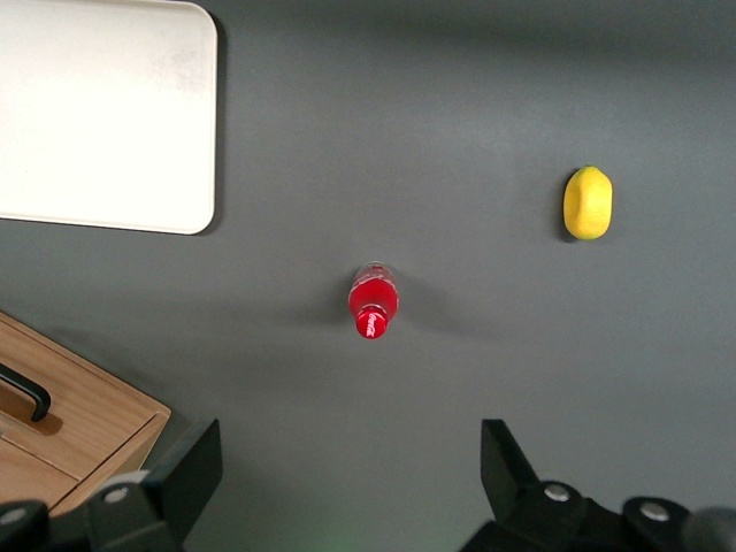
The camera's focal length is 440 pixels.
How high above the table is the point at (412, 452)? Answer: 0.0 cm
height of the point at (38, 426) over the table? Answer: 14.0 cm
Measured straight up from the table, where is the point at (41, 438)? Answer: 15.0 cm
